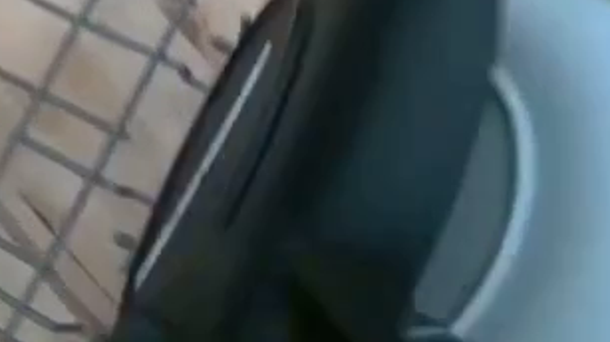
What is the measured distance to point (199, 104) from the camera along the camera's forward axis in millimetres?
328

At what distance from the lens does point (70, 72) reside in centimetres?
31.6

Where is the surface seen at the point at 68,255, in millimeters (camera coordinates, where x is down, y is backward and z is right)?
(42, -308, -118)

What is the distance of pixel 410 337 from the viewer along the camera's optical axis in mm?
71

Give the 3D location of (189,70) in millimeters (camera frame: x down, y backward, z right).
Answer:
(-52, -328, -60)

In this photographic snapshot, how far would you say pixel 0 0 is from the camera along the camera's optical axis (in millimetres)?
313

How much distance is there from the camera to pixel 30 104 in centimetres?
30.9

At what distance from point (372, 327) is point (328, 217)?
0.134 ft

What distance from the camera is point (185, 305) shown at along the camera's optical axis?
0.243 ft

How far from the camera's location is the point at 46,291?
0.305 m

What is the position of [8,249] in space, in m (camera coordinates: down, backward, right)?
(0.039, -0.299, -0.145)

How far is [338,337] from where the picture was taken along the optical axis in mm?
79

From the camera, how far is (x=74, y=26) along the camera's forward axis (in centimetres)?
31.7
